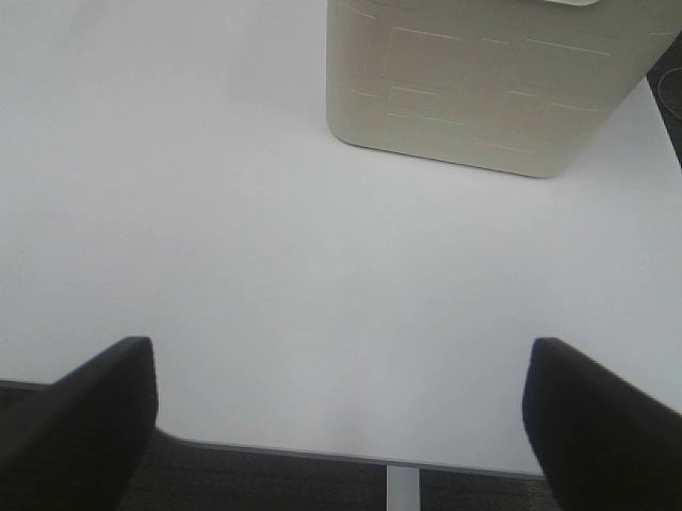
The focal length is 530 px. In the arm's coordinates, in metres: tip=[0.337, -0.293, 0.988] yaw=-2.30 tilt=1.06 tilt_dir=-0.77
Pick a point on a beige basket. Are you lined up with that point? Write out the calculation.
Beige basket: pixel (480, 85)
Where the gripper would land, going straight down: below the image
Offset right in the image ≈ 0.105 m
Offset up in the image ≈ 0.256 m
Image right, in the arm's axes = (cos(yaw), sin(yaw)) = (cos(-2.30), sin(-2.30)) = (-0.666, -0.746)
Image up, in the arm's axes = (-sin(yaw), cos(yaw)) = (0.746, -0.666)
Move = offset right · image right + offset up · image up = 0.105 · (-0.666, -0.746) + 0.256 · (0.746, -0.666) = (0.121, -0.249) m
Target = tip + move = (0.337, -0.293) + (0.121, -0.249) = (0.458, -0.542) m
Distance to move = √(0.121² + (-0.249)²) = 0.277 m
Lined up (within 0.02 m)? 0.277 ≥ 0.02, so no
